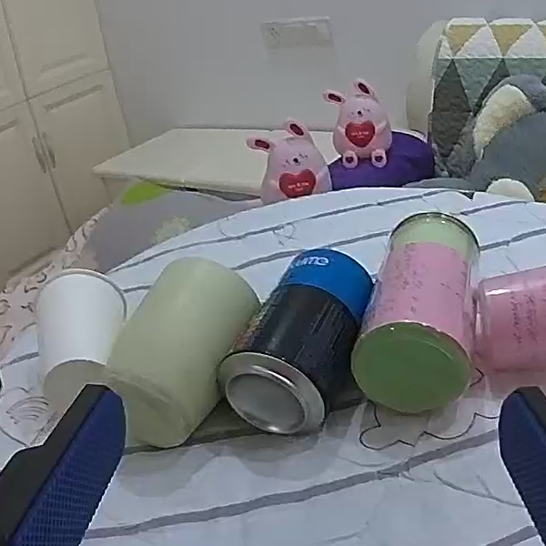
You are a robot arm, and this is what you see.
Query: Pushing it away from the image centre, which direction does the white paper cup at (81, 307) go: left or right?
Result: Left
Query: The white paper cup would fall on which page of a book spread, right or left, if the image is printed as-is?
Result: Left
